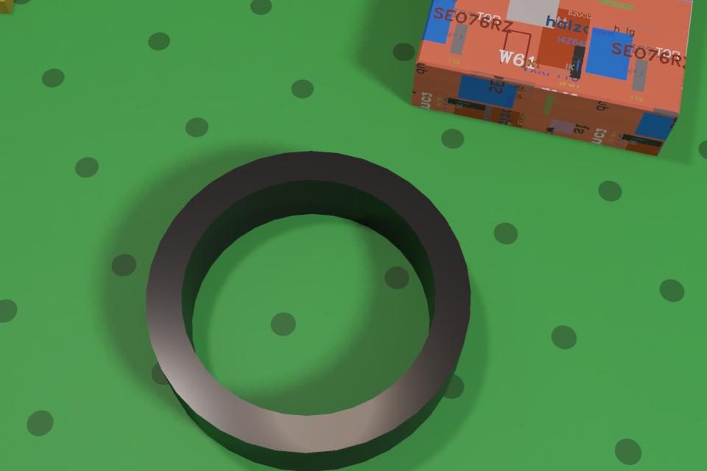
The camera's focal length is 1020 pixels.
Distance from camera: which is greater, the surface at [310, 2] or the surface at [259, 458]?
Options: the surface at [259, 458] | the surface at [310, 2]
the surface at [310, 2]
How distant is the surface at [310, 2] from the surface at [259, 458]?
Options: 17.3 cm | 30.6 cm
17.3 cm
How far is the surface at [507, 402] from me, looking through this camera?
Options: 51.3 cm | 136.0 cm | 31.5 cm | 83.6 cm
31.5 cm
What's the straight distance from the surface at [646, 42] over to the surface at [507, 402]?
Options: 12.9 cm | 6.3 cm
12.9 cm
